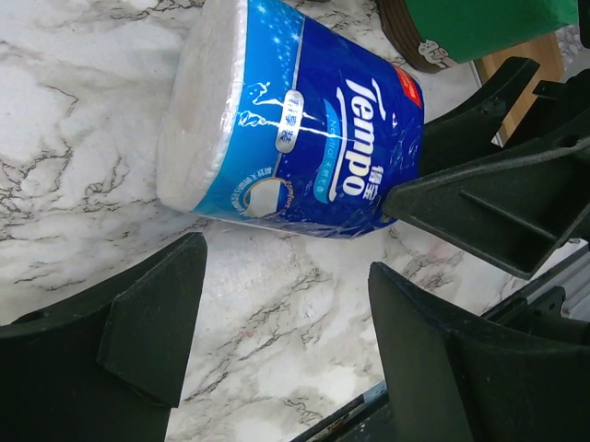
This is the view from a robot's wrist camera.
Q: Report the 3D vector pointing from the gripper's fingertips to the marble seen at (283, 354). Axes: x forward, y left, z up. Units: centimetres.
A: (11.0, 0.4, -7.4)
Q: What are the components, in centimetres, of the vector that starts at the fingertips and ends at the specked roll? Use camera axes x forward, y left, z up.
A: (-0.7, -0.4, 5.7)
